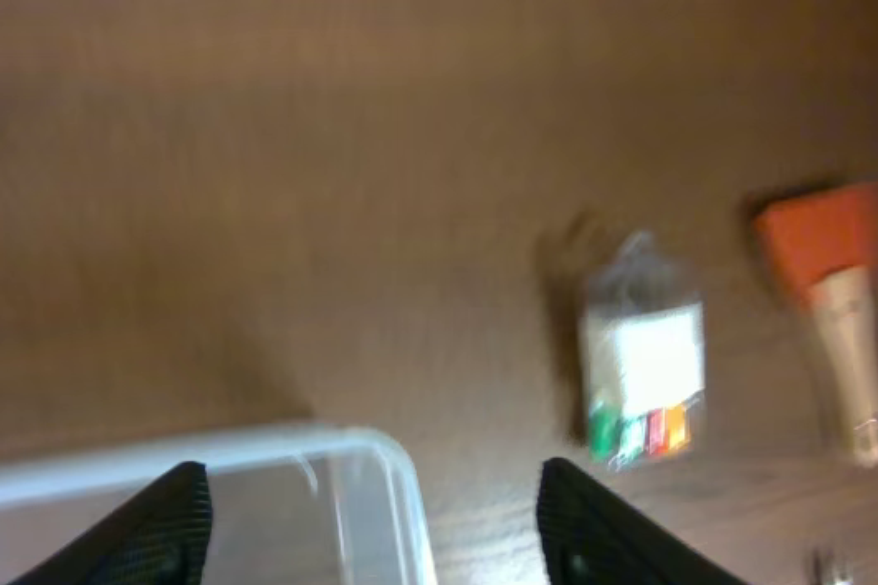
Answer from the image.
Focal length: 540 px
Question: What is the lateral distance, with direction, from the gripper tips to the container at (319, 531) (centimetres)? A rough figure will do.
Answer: left by 3 cm

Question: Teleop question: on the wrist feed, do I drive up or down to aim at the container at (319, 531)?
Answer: down

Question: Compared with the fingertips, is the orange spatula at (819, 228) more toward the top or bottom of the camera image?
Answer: top

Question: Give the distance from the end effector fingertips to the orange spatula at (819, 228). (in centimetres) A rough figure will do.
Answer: approx. 42 cm

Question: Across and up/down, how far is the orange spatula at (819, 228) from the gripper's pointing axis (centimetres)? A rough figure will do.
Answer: right by 30 cm, then down by 5 cm

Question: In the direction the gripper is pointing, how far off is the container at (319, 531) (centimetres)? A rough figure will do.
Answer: approx. 12 cm

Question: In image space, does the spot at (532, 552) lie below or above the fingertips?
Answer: below

